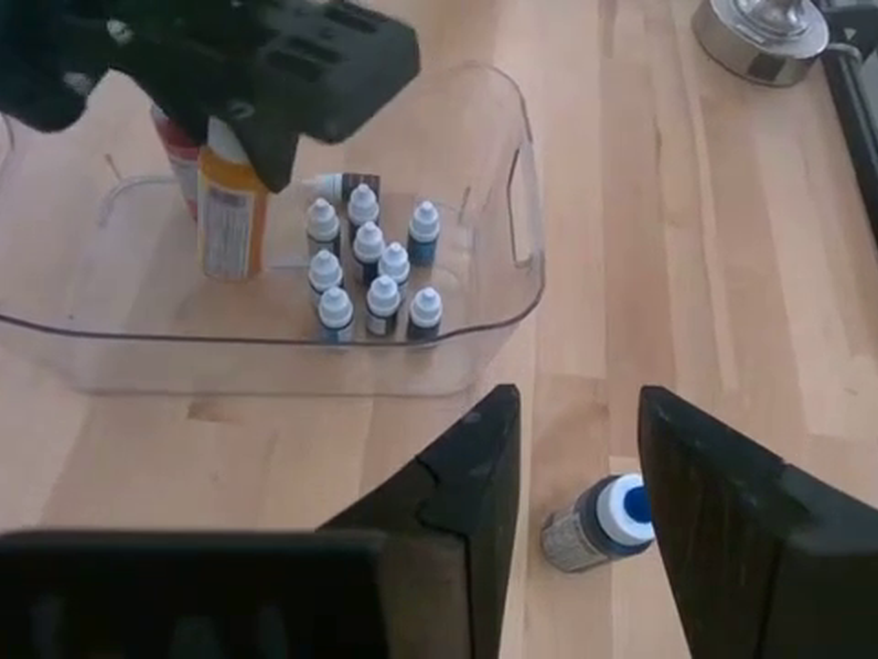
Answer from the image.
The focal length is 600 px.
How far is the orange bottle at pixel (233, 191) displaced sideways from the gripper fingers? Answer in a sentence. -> Relative to the jaws, the side-to-side position of the orange bottle at pixel (233, 191) is 14.5 cm to the left.
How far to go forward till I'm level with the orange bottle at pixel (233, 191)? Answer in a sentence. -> In the gripper's forward direction, the gap from the tips to the orange bottle at pixel (233, 191) measures 18.4 cm.
